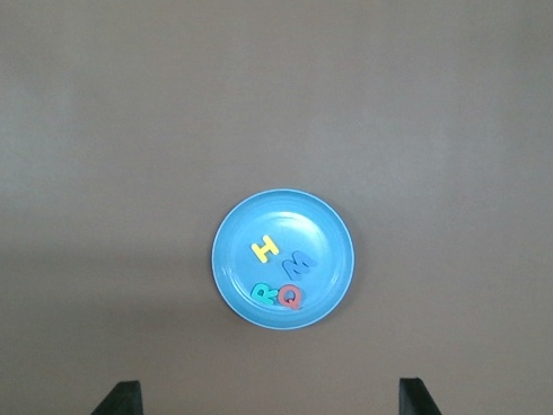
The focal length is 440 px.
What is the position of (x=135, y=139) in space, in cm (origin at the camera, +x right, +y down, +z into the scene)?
(-20.0, -9.7, 64.1)

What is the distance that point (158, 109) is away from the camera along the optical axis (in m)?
0.639

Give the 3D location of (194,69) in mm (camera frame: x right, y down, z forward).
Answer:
(-116, -196, 636)

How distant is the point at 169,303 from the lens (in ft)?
2.093

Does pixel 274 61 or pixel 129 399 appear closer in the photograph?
pixel 129 399

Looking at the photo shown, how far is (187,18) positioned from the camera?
63.7 cm

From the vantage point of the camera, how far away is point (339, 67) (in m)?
0.625

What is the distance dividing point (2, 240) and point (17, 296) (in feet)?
0.273

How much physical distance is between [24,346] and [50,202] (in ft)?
0.712

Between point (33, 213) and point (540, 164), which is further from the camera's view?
point (33, 213)

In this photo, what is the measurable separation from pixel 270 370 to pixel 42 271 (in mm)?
363

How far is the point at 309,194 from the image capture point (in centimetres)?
62.7

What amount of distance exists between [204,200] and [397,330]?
13.31 inches

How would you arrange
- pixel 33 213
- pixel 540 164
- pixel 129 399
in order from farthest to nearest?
pixel 33 213
pixel 540 164
pixel 129 399

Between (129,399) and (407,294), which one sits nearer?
(129,399)

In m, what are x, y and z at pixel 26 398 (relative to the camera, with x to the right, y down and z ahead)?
(-0.370, 0.284, 0.651)

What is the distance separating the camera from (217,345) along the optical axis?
2.082ft

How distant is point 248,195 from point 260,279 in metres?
0.120

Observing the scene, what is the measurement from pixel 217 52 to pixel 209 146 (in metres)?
0.133

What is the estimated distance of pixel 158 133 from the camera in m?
0.639

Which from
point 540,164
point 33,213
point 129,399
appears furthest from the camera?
point 33,213

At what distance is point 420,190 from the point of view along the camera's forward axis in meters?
0.619

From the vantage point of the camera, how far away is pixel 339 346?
0.625 m
